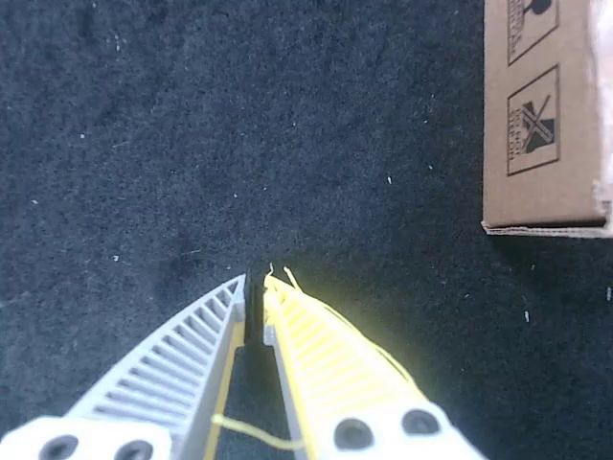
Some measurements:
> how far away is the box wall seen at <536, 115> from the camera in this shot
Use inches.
Its depth is about 5 in.
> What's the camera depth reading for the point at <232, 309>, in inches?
5 in, roughly.
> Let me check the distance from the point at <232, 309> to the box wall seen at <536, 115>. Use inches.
approx 4 in
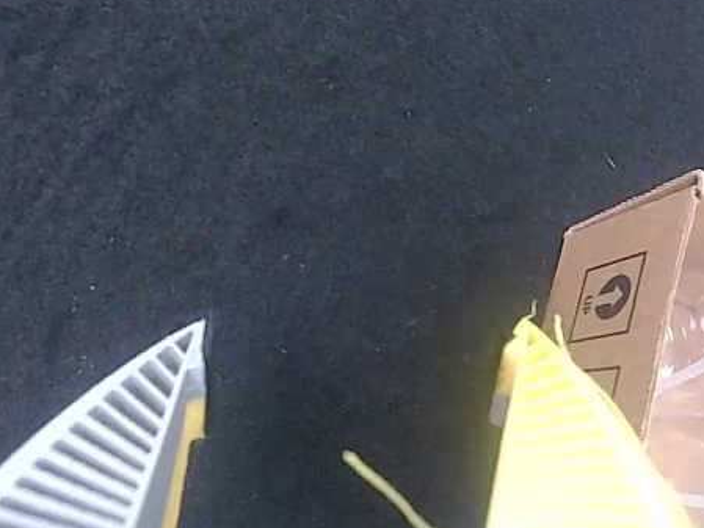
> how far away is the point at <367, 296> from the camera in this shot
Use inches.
Its depth is about 8 in.
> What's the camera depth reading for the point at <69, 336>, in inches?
6 in, roughly.
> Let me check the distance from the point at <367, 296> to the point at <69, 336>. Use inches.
approx 3 in
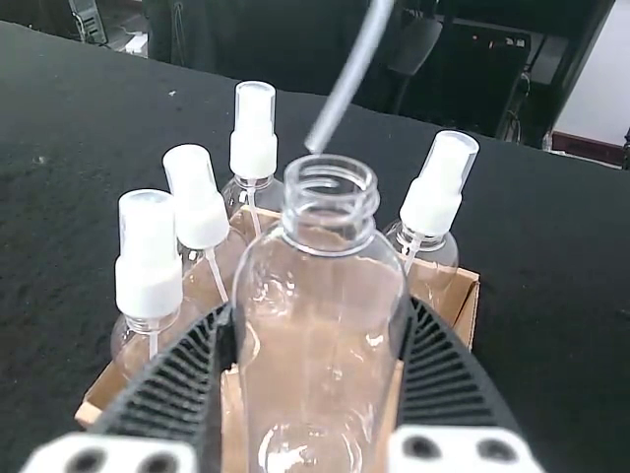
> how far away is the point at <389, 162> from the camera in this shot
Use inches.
Its depth is about 15 in.
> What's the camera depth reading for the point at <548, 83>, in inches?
57 in, roughly.
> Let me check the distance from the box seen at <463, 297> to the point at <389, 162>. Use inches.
approx 7 in
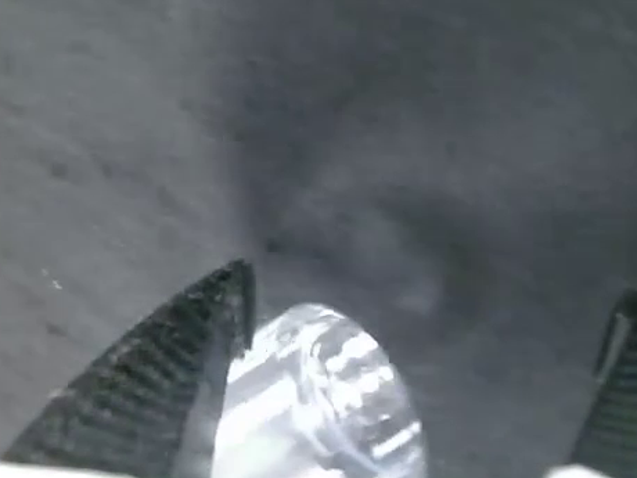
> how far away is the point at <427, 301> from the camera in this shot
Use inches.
Its depth is about 5 in.
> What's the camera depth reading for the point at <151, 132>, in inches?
4 in, roughly.
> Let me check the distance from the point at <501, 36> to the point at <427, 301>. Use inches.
approx 2 in
